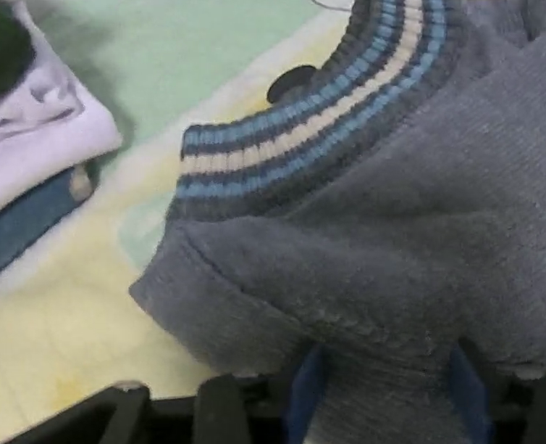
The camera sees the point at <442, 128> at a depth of 20.2 cm.
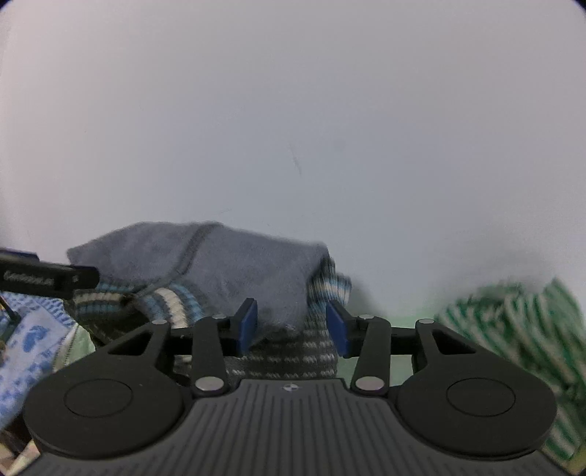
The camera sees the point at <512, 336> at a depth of 24.0 cm.
